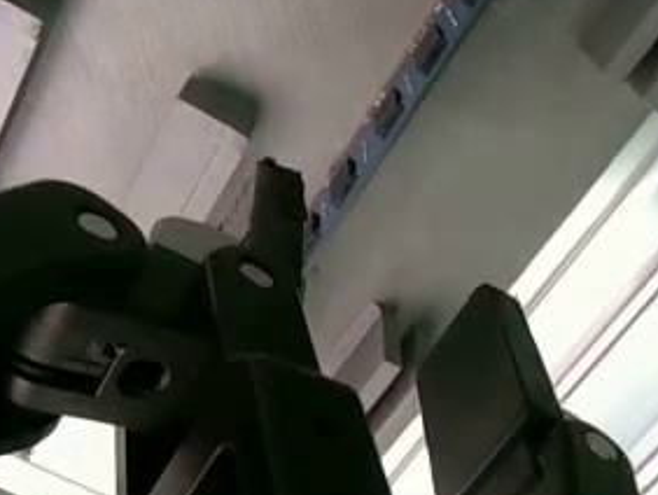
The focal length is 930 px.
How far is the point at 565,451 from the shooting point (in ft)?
0.38

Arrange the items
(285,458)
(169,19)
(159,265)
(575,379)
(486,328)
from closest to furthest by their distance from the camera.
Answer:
1. (285,458)
2. (159,265)
3. (486,328)
4. (169,19)
5. (575,379)

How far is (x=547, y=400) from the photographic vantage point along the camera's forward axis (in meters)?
0.13

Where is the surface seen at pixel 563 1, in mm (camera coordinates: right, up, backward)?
(48, 50, -195)

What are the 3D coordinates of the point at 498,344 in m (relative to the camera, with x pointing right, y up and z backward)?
(0.026, -0.015, -0.141)

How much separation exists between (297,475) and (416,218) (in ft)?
0.47

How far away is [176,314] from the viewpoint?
106 mm

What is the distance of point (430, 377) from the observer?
0.510 feet

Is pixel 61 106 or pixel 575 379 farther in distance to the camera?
pixel 575 379

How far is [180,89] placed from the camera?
202mm

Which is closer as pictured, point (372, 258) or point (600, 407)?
point (372, 258)

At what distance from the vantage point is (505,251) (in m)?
0.22

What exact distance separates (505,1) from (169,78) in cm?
7.3

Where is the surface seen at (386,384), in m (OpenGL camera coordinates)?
(0.013, -0.032, -0.211)

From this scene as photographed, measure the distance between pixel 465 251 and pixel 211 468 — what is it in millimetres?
139

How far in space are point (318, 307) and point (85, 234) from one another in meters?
0.13

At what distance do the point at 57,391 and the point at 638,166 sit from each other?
0.16m

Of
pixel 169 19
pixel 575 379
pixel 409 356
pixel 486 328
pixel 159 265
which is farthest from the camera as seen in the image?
pixel 575 379

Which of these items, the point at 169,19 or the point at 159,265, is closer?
the point at 159,265

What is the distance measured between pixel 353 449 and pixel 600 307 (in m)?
0.16

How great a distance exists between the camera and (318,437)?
8.6cm

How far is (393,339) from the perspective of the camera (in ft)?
0.72

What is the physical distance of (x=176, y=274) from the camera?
0.368 ft
